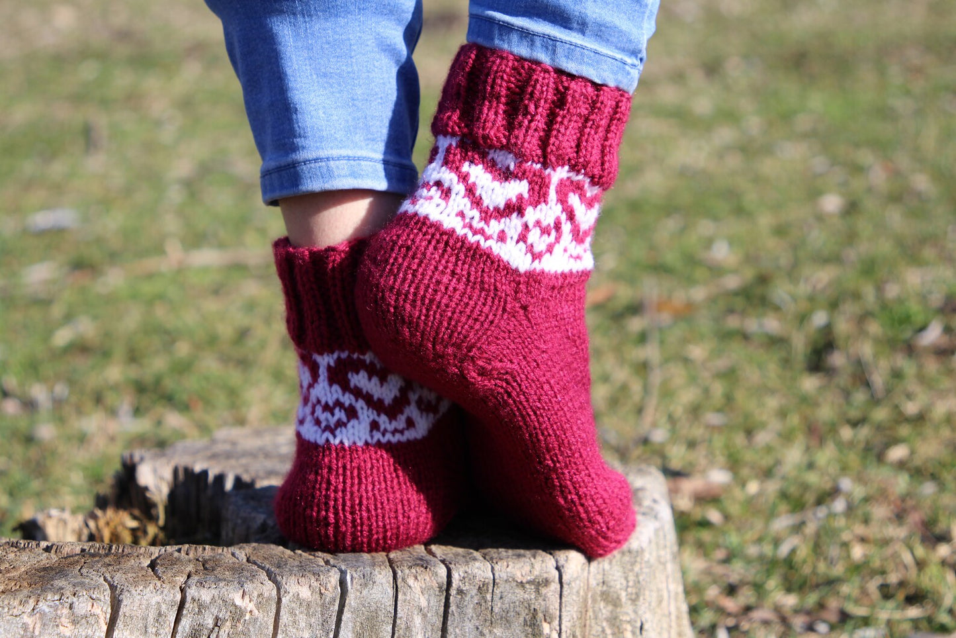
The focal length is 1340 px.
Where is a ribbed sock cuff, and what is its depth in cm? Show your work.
Pixel: (534, 113)
Opposite edges: (444, 83), (618, 139)
Size in the image = √((618 − 444)² + (139 − 83)²) = 183 px
Physical size ≈ 9.6 cm
Depth = focal length × physical size ÷ size in the image = 1340 × 9.6 ÷ 183 = 70.3 cm
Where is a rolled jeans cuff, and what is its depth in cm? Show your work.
Pixel: (556, 51)
Opposite edges: (470, 22), (640, 75)
Size in the image = √((640 − 470)² + (75 − 22)²) = 178 px
Physical size ≈ 9.2 cm
Depth = focal length × physical size ÷ size in the image = 1340 × 9.2 ÷ 178 = 69.3 cm
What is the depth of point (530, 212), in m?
0.707
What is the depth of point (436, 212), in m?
0.708
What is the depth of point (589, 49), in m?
0.689
